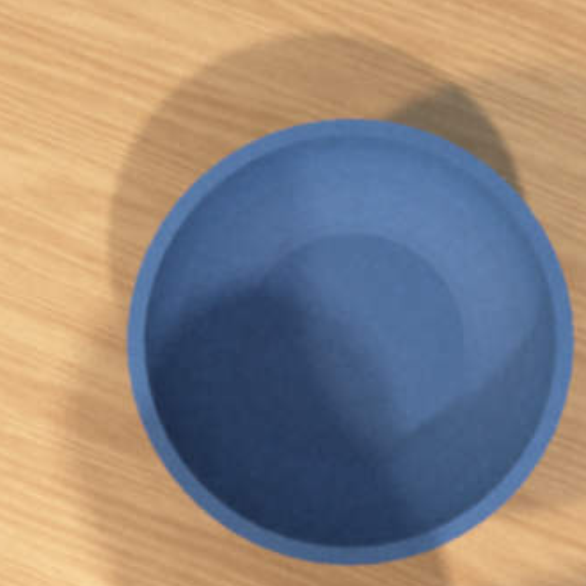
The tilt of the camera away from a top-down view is 6°.
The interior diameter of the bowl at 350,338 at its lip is 0.098 metres.
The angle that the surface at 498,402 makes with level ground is 36°.
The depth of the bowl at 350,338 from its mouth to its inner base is 0.027 metres.
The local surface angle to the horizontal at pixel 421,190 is 44°.
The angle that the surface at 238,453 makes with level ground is 37°.
